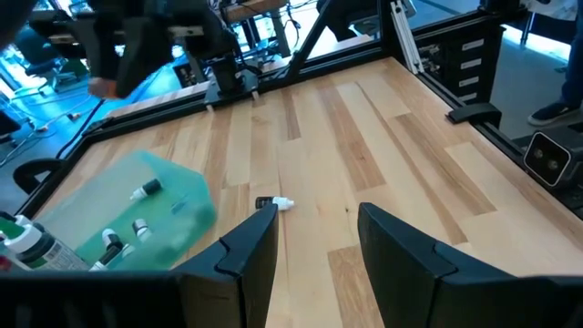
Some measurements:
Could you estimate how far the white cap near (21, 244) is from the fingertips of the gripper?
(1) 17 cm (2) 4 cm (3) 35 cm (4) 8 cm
3
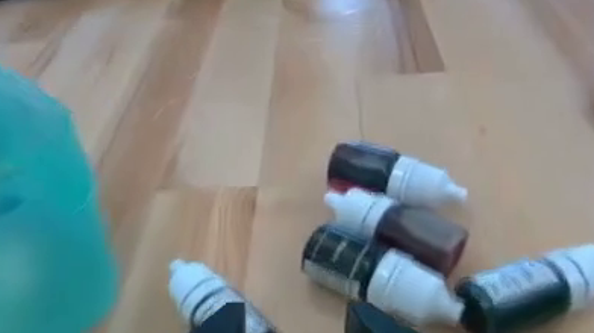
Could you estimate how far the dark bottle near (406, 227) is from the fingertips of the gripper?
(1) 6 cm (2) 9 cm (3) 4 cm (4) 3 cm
1
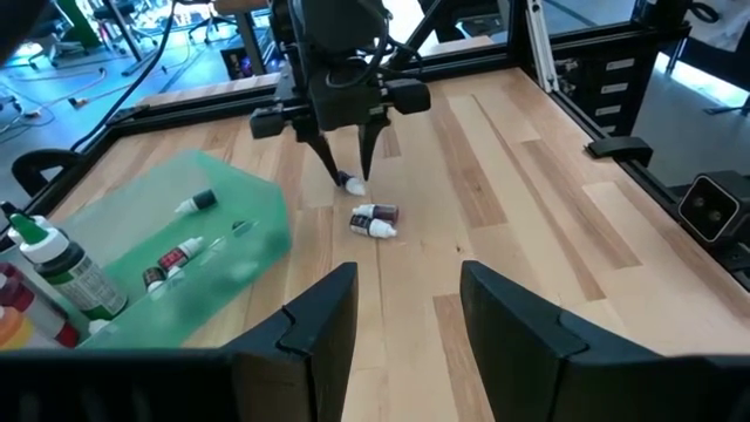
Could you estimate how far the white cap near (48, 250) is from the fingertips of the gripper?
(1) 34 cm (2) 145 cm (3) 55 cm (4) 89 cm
1
